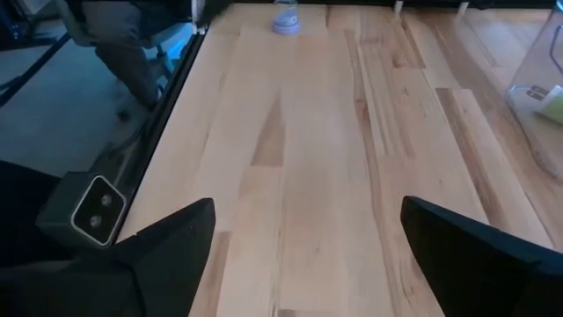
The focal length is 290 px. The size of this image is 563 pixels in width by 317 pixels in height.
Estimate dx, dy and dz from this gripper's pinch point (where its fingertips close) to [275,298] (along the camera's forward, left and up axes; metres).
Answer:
(0.098, 0.019, -0.084)

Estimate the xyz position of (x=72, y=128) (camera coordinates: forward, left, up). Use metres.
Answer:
(1.450, 1.105, 0.156)

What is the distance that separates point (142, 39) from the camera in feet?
3.468

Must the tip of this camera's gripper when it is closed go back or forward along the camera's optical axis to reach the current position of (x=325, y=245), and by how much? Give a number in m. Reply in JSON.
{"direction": "forward", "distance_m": 0.123}

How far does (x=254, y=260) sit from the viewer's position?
0.738 ft

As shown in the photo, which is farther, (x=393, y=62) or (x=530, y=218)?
(x=393, y=62)

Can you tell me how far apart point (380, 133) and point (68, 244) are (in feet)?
0.964

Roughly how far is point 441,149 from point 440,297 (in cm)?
24.2

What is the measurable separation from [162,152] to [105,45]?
2.977 feet

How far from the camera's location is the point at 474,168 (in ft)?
0.912

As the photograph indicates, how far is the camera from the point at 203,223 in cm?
9.3

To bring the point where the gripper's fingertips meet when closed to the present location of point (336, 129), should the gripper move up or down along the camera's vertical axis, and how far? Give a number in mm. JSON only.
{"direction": "up", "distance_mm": 50}

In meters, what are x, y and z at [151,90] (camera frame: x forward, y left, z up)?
(1.183, 0.565, 0.285)

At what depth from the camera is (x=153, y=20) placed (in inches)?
44.29

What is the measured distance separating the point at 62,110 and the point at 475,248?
195.6 centimetres

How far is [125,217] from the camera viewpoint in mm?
247

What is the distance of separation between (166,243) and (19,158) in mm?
1763

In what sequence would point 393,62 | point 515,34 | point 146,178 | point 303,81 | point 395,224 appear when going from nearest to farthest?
1. point 395,224
2. point 146,178
3. point 303,81
4. point 393,62
5. point 515,34

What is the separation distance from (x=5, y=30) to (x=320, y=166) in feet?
8.788

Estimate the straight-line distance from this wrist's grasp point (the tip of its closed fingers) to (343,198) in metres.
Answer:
0.156

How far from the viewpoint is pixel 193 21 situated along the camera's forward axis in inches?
17.00

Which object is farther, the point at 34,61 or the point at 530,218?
the point at 34,61

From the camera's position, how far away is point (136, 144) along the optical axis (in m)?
0.294

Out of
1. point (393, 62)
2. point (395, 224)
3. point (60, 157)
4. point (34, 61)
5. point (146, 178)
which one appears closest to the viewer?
point (395, 224)

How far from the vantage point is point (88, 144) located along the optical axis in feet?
4.519

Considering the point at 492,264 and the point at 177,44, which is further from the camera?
the point at 177,44

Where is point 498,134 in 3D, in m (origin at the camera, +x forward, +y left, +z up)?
(0.306, -0.230, 0.026)
